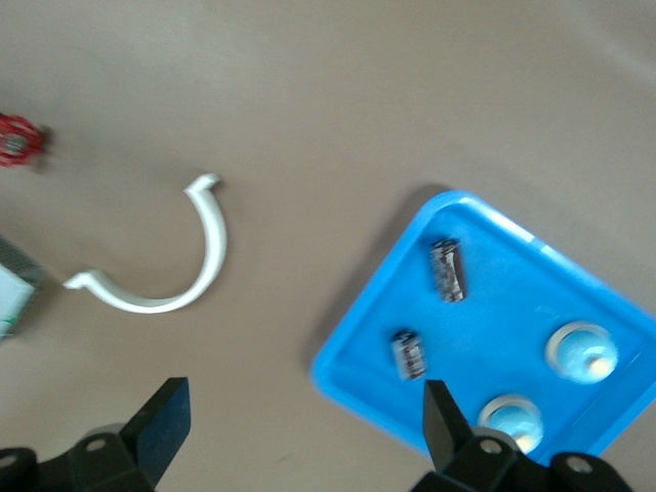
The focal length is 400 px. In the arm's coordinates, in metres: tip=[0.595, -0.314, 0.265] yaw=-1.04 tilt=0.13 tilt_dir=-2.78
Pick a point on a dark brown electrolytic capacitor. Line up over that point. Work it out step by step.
Dark brown electrolytic capacitor: at (445, 253)
Going straight down, the gripper lands at: (326, 255)
Offset right in the picture: about 0.118 m
Offset up in the picture: about 0.006 m
Picture right, in the arm's axes = (cos(yaw), sin(yaw)) = (cos(-1.04), sin(-1.04)) = (0.506, -0.862)
Picture up, in the arm's axes = (-sin(yaw), cos(yaw)) = (0.862, 0.506)
Move = offset right * picture right + offset up * picture up = 0.118 * (0.506, -0.862) + 0.006 * (0.862, 0.506) = (0.065, -0.099) m
New position = tip + move = (0.595, -0.314) + (0.065, -0.099) = (0.660, -0.413) m
Length of the move = sqrt(0.065^2 + (-0.099)^2) = 0.118 m
Lined up before moving (within 0.02 m)? 0.118 >= 0.02, so no
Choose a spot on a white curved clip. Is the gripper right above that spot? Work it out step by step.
White curved clip: at (100, 286)
Going straight down, the gripper lands at: (326, 255)
Offset right in the picture: about -0.243 m
Offset up in the picture: about -0.027 m
Picture right, in the arm's axes = (cos(yaw), sin(yaw)) = (cos(-1.04), sin(-1.04)) = (0.506, -0.862)
Picture up, in the arm's axes = (-sin(yaw), cos(yaw)) = (0.862, 0.506)
Move = offset right * picture right + offset up * picture up = -0.243 * (0.506, -0.862) + (-0.027) * (0.862, 0.506) = (-0.146, 0.196) m
New position = tip + move = (0.595, -0.314) + (-0.146, 0.196) = (0.449, -0.118) m
Length of the move = sqrt((-0.146)^2 + 0.196^2) = 0.244 m
Lined up (within 0.02 m)? 0.244 >= 0.02, so no
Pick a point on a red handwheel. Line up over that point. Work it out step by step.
Red handwheel: at (22, 138)
Going straight down, the gripper lands at: (326, 255)
Offset right in the picture: about -0.295 m
Offset up in the picture: about 0.128 m
Picture right, in the arm's axes = (cos(yaw), sin(yaw)) = (cos(-1.04), sin(-1.04)) = (0.506, -0.862)
Picture up, in the arm's axes = (-sin(yaw), cos(yaw)) = (0.862, 0.506)
Move = offset right * picture right + offset up * picture up = -0.295 * (0.506, -0.862) + 0.128 * (0.862, 0.506) = (-0.039, 0.319) m
New position = tip + move = (0.595, -0.314) + (-0.039, 0.319) = (0.556, 0.005) m
Length of the move = sqrt((-0.039)^2 + 0.319^2) = 0.321 m
Lined up before moving (within 0.02 m)? 0.321 >= 0.02, so no
